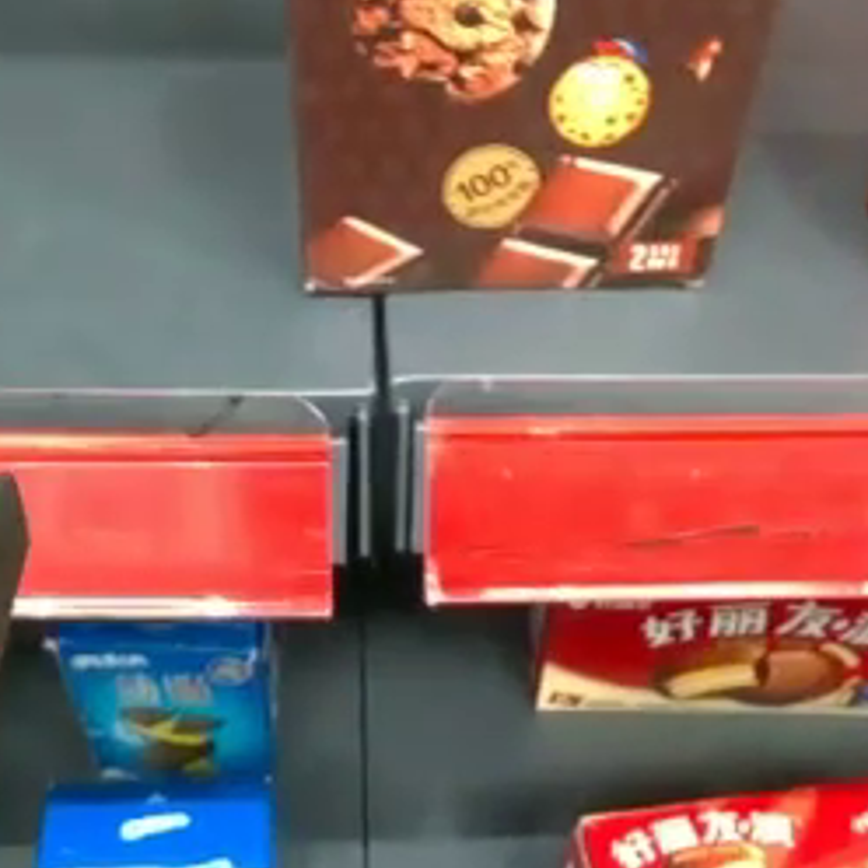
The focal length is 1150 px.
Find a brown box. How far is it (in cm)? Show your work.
Position in the image: (523, 50)
Opposite edges: (299, 108), (750, 108)
Apparent size = 750 - 299 = 451 px
Physical size ≈ 8.9 cm
Distance from the camera = focal length * physical size / apparent size = 1150 * 8.9 / 451 = 22.7 cm
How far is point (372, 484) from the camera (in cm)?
24.5
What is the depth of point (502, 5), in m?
0.21
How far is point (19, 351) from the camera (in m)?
0.24
